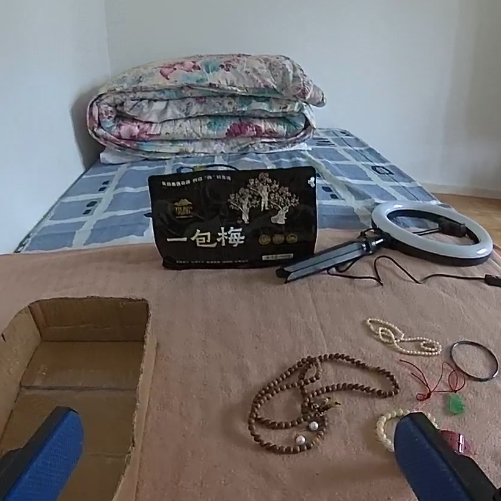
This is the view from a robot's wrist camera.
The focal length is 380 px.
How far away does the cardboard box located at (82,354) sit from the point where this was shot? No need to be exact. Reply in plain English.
It's roughly 42 cm from the lens.

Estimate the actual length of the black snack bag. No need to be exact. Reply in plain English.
It's about 24 cm long.

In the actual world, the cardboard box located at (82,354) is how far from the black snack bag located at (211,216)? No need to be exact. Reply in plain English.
The distance is about 26 cm.

